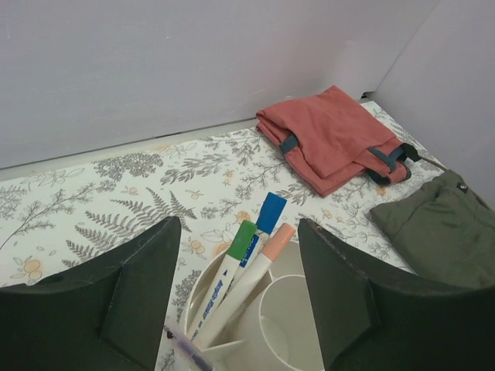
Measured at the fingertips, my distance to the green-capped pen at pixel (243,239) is eighty-seven millimetres.
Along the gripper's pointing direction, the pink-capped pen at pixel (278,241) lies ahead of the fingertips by thirty-three millimetres.
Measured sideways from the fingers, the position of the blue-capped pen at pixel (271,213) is twenty-four millimetres to the right.
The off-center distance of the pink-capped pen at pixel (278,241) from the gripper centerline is twenty-eight millimetres to the right.
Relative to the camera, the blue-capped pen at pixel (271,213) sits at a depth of two hundred thirty-seven millimetres.
